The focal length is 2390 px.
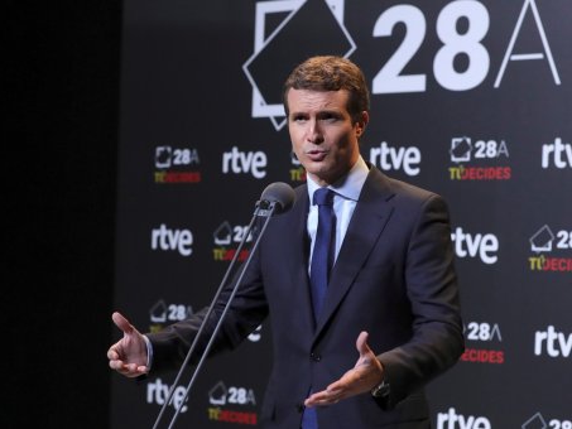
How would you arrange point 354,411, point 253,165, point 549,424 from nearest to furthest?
point 354,411
point 549,424
point 253,165

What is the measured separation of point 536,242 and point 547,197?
19cm

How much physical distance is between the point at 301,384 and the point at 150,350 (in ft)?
1.21

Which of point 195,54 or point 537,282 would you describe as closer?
point 537,282

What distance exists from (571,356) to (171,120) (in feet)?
9.98

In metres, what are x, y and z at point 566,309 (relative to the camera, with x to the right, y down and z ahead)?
(1.10, 0.37, 9.38)

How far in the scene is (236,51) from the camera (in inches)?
446

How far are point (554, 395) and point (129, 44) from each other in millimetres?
3517

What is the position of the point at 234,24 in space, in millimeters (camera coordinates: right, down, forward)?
(-245, -900, 11337)

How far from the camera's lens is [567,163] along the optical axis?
943cm

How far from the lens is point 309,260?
5902 millimetres

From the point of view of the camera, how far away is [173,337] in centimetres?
585

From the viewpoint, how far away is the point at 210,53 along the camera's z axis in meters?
11.5

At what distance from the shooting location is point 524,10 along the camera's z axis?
31.8 feet

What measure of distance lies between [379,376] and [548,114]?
4.69 m

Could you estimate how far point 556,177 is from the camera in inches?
374

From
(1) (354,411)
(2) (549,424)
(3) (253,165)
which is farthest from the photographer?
(3) (253,165)

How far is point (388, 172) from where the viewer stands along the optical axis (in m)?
10.4

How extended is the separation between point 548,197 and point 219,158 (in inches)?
90.4

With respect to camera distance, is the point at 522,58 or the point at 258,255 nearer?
the point at 258,255

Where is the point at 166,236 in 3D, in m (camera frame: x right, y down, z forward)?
(-0.59, 0.11, 11.68)

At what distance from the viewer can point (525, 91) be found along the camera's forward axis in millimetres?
9670
